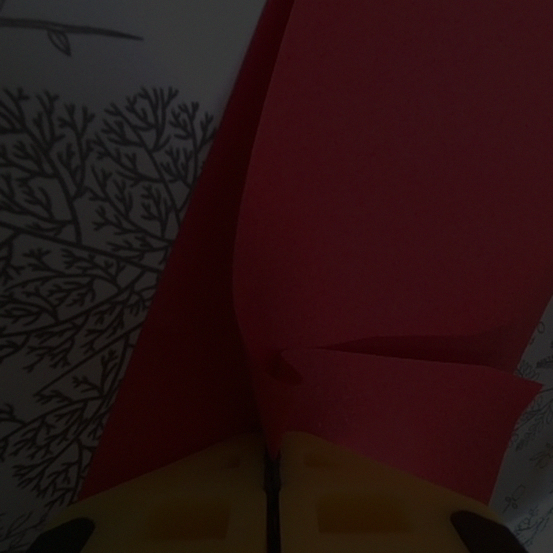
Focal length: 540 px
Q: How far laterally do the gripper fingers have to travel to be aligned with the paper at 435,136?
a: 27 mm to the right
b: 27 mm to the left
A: a: 27 mm to the right
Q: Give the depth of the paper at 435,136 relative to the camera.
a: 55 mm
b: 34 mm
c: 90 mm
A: c: 90 mm
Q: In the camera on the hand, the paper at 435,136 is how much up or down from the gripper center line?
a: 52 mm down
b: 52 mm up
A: b: 52 mm up
